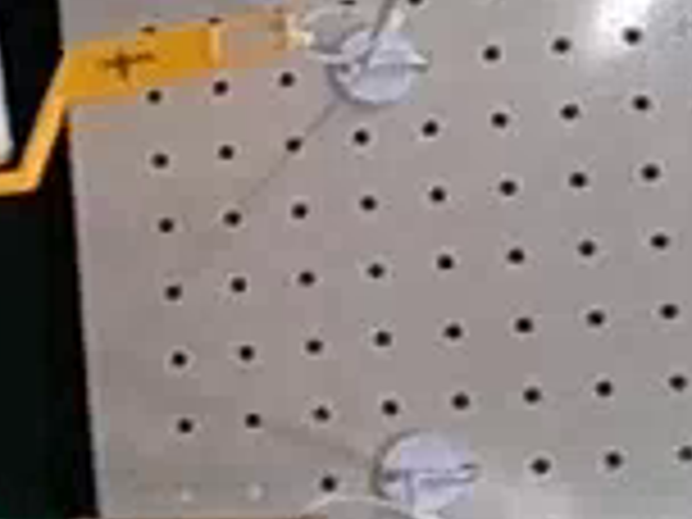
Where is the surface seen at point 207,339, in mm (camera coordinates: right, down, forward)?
(-60, 34, 418)

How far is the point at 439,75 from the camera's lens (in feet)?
1.436

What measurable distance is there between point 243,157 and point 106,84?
0.243 feet

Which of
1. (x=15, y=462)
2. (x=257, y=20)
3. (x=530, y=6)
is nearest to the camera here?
(x=257, y=20)

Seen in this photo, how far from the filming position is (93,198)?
0.422 meters

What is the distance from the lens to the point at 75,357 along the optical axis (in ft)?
1.385

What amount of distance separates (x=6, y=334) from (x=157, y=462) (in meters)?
0.089

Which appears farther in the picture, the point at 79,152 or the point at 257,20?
the point at 79,152

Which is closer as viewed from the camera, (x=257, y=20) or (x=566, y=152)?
(x=257, y=20)

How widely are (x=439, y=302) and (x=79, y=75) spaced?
0.572 feet

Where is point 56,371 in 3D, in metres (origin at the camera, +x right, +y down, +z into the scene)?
(-0.128, 0.050, 0.422)

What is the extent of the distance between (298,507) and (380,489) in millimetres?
35

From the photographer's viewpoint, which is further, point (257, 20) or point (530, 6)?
point (530, 6)

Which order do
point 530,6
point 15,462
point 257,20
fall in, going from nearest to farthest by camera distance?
1. point 257,20
2. point 15,462
3. point 530,6

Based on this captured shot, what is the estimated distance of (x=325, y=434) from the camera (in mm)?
415

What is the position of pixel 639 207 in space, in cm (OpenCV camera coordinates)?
(11.7, -2.1, 43.5)

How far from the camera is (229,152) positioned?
43.2cm

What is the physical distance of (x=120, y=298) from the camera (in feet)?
1.370

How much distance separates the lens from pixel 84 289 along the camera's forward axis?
0.417 meters

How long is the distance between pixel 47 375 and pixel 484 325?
18.8 cm

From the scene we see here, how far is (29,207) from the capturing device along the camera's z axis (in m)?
0.432

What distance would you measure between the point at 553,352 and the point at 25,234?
0.763 feet

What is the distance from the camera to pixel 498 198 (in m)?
0.432
